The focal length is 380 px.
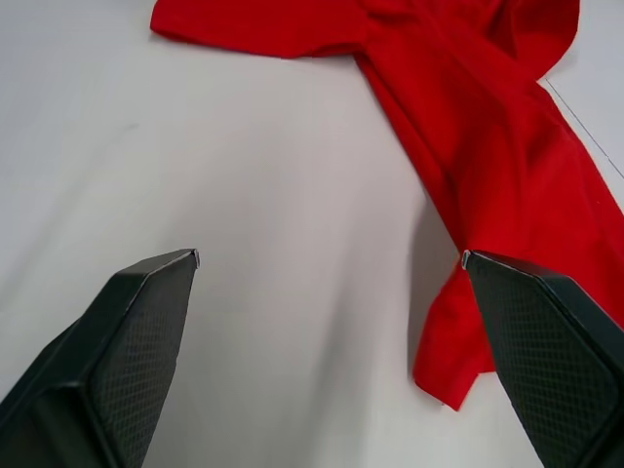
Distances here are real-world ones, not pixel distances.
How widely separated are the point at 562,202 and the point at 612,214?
43mm

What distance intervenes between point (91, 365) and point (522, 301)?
0.253 ft

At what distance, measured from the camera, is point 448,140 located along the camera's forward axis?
0.669ft

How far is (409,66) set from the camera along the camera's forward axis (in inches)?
9.07

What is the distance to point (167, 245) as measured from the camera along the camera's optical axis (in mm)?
162

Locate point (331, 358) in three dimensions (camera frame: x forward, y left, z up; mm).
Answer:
(149, -8, -49)

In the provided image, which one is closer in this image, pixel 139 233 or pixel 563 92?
pixel 139 233

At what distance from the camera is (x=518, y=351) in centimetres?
7.7

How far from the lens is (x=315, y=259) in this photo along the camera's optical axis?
171 mm

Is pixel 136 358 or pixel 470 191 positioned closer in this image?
pixel 136 358

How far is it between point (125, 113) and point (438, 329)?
0.607ft

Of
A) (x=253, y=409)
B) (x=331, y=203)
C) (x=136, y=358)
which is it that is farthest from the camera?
(x=331, y=203)

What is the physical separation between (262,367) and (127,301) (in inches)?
3.45

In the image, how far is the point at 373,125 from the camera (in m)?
0.23

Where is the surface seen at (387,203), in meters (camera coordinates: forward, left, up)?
(0.195, -0.039, 0.015)

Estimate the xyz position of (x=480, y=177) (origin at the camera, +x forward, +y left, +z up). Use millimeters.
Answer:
(178, -79, 26)

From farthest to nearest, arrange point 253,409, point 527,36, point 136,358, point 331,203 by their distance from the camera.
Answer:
1. point 527,36
2. point 331,203
3. point 253,409
4. point 136,358

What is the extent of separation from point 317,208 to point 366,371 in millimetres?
78

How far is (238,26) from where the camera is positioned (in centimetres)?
22.8

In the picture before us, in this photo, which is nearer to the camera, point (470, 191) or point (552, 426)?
point (552, 426)

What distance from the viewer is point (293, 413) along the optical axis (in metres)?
0.14

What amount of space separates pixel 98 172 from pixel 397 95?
0.536ft

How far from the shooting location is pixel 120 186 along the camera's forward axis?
17.5 cm
